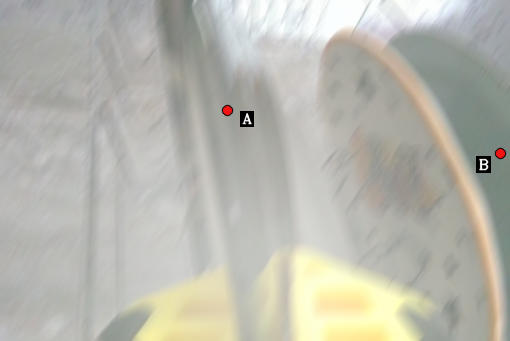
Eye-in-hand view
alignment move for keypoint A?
Left: 8 millimetres, up: 53 millimetres.

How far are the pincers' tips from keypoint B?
151 millimetres.

